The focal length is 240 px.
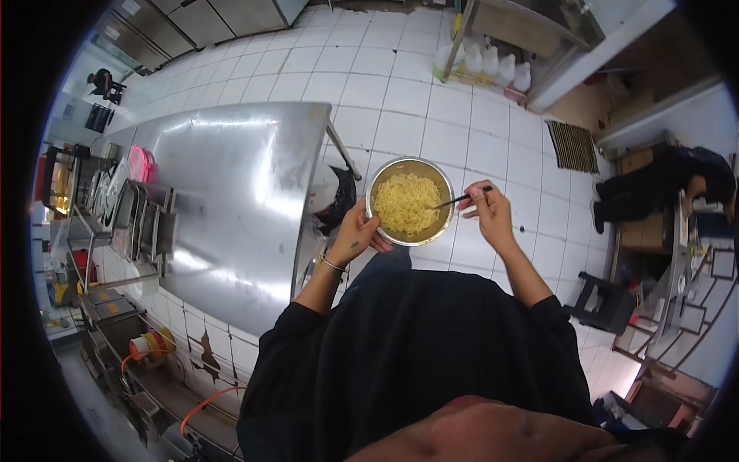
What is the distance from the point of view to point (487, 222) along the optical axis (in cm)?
37.7

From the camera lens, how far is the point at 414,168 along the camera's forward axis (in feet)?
1.711

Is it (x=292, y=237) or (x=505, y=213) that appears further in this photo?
(x=292, y=237)

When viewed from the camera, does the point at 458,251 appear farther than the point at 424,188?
Yes

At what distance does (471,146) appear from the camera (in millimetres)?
1420

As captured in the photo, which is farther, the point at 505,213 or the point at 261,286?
the point at 261,286

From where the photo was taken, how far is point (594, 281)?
4.429 ft

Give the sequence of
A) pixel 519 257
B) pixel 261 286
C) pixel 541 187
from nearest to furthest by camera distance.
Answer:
pixel 519 257
pixel 261 286
pixel 541 187

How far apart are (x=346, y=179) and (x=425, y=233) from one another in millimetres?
824

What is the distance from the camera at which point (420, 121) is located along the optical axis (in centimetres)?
142.8

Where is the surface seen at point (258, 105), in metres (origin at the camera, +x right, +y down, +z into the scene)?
(-0.430, -0.387, 0.572)

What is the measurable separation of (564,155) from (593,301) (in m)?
1.153

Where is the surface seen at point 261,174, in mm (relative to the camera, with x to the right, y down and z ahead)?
(-367, -151, 562)

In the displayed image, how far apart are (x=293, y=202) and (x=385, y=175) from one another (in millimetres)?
252

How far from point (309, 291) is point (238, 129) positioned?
56.5 cm

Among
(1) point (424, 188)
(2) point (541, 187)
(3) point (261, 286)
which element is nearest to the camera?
(1) point (424, 188)

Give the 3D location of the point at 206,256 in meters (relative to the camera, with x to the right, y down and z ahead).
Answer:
(-0.613, 0.087, 0.581)

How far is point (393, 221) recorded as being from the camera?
0.491 meters

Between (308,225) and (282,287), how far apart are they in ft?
1.415

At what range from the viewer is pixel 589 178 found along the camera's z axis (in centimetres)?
138.2

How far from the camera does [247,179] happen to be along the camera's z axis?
560 millimetres

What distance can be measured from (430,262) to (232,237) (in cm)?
101.7

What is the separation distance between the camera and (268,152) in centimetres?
56.1
